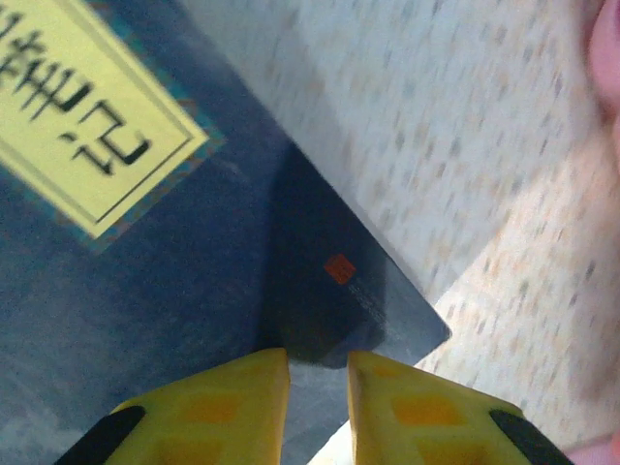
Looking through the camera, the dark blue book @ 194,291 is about 3 in away.
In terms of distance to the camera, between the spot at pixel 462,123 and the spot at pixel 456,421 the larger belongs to the spot at pixel 462,123.
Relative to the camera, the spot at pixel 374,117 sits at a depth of 4 in.
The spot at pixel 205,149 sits 3 in from the camera.
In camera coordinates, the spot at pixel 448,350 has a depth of 5 in.
